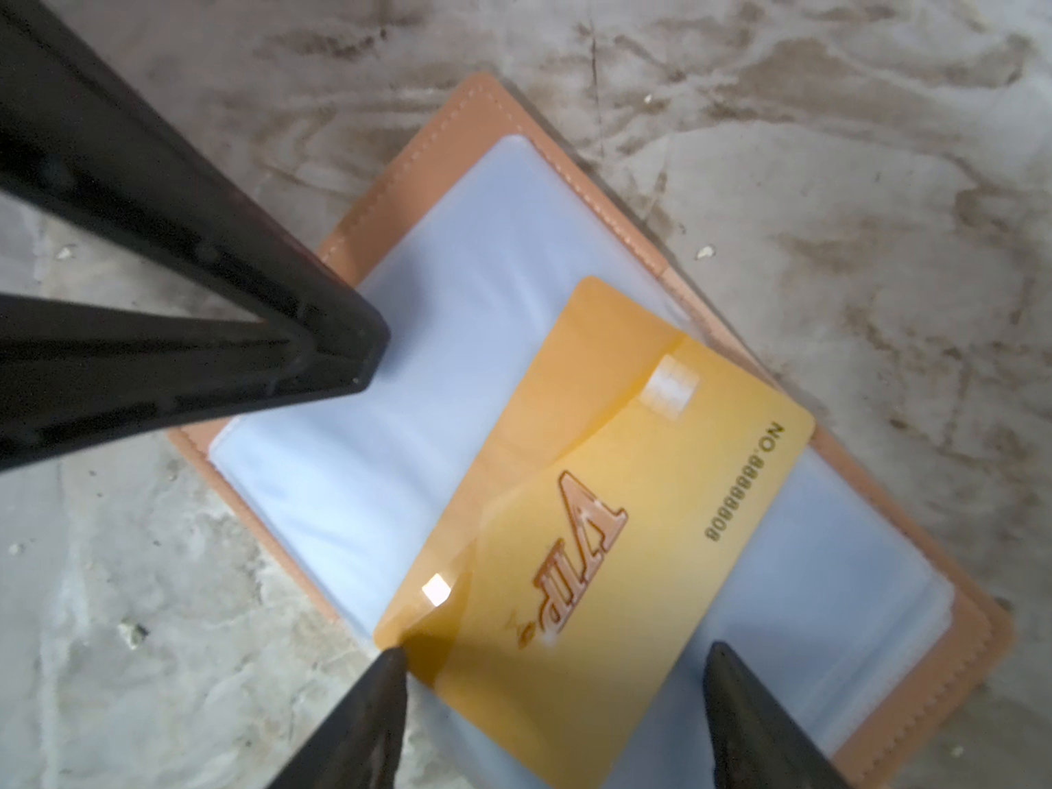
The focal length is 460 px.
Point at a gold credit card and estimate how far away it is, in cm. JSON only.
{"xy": [640, 452], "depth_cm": 9.4}
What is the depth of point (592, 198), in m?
0.104
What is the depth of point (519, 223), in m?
0.099
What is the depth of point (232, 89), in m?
0.112
